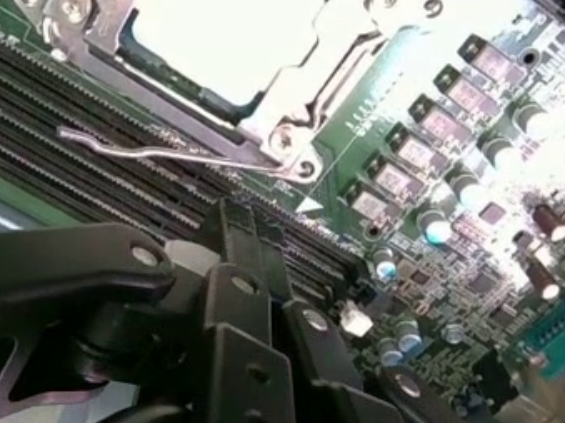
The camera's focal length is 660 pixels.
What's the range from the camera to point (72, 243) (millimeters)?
102 millimeters
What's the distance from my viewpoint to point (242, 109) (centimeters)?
19.3 centimeters
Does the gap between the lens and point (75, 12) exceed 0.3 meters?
No
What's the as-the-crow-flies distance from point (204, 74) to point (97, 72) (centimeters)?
3.1 centimeters
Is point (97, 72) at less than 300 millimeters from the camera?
Yes
